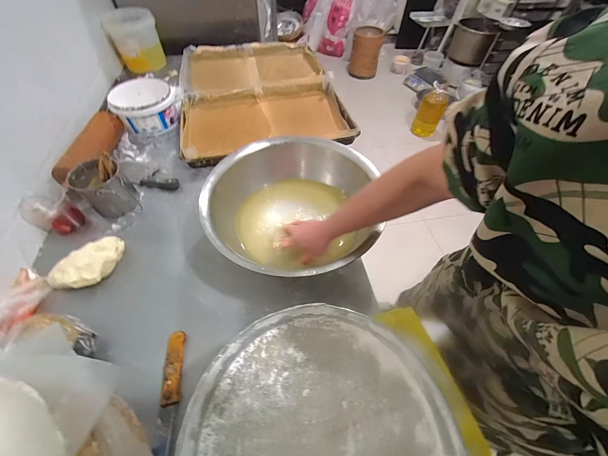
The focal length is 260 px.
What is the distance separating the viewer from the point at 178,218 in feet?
2.428

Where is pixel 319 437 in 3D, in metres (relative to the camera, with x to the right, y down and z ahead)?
(0.019, 0.260, 0.322)

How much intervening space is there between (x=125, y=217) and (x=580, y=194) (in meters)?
0.875

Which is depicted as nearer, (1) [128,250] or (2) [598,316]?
(2) [598,316]

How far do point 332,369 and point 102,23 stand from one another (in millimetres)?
1505

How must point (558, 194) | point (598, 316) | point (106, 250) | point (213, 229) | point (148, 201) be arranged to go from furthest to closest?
1. point (148, 201)
2. point (106, 250)
3. point (213, 229)
4. point (598, 316)
5. point (558, 194)

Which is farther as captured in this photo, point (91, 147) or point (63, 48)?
point (63, 48)

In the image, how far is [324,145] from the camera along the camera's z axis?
0.725 metres

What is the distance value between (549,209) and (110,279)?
79.4 cm

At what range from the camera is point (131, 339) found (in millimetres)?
547

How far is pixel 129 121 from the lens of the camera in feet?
2.945

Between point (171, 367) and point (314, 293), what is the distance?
0.315 metres

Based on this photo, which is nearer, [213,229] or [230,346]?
[230,346]

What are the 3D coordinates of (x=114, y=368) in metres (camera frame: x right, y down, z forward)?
(-0.245, 0.182, 0.335)

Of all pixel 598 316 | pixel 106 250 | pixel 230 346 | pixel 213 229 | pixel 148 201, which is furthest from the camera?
pixel 148 201

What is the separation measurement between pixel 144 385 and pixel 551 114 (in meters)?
0.690

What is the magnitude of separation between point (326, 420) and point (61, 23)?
1.544 m

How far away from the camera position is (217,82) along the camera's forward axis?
1305 mm

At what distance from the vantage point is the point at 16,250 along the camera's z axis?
1.990 feet

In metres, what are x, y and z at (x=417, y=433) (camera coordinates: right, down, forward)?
(0.141, 0.256, 0.322)

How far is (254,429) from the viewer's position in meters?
0.332

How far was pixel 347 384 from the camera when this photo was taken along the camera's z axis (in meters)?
0.356

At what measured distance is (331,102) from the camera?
3.574ft
